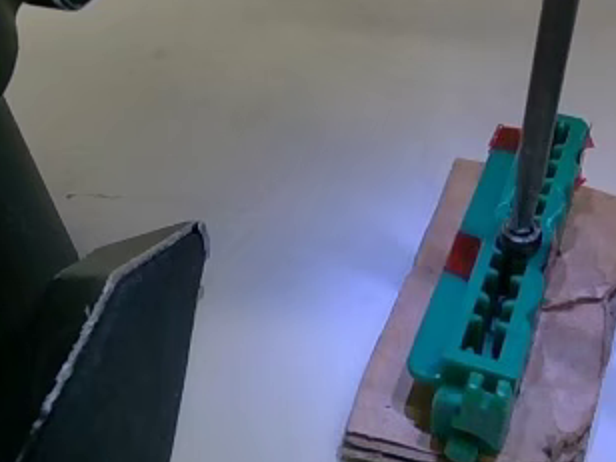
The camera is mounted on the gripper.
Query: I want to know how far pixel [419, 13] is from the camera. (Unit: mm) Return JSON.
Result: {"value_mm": 151}
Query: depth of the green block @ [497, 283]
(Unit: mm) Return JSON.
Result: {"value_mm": 95}
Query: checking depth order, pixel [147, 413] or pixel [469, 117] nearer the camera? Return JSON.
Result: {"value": "pixel [147, 413]"}
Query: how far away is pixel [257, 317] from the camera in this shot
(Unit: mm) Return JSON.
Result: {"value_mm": 107}
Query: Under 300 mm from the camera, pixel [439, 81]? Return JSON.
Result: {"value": true}
